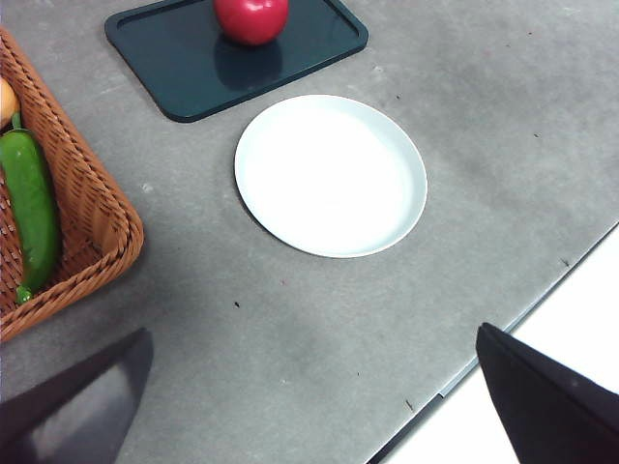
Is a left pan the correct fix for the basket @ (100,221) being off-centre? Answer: yes
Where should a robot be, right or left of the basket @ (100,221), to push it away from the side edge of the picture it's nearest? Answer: left
